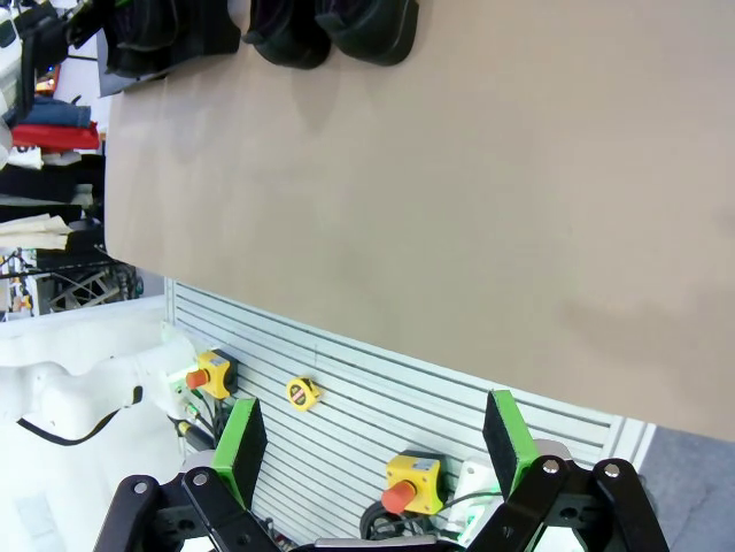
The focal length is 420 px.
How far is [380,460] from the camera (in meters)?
0.660

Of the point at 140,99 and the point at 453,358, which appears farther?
the point at 140,99

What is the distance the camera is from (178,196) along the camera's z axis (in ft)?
2.159

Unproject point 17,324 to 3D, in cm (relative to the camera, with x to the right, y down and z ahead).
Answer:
(-157.3, 18.7, 140.8)

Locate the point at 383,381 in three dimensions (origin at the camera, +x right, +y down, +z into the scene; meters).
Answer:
(0.025, 0.151, 0.636)

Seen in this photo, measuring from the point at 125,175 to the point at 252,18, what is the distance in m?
0.563

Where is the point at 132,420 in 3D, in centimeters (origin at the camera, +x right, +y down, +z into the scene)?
(-116.7, 68.2, 178.3)

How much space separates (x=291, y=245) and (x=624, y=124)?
0.395 m

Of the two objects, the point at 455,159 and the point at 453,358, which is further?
the point at 453,358

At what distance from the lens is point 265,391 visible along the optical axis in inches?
31.91

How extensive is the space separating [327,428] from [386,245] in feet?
1.395

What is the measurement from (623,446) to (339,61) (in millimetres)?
582

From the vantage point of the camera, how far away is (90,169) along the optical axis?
1487 mm

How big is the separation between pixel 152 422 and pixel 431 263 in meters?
2.020

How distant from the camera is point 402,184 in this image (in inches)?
16.32

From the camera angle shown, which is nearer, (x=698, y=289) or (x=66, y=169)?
(x=698, y=289)

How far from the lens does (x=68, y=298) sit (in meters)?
2.836

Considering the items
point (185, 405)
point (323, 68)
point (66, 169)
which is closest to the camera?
point (323, 68)

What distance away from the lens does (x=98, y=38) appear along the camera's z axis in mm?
652

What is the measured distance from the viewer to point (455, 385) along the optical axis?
564 mm

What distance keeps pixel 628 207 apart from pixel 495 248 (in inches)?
5.02

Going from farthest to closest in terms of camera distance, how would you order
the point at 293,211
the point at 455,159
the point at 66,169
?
the point at 66,169 > the point at 293,211 > the point at 455,159

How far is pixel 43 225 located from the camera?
51.98 inches
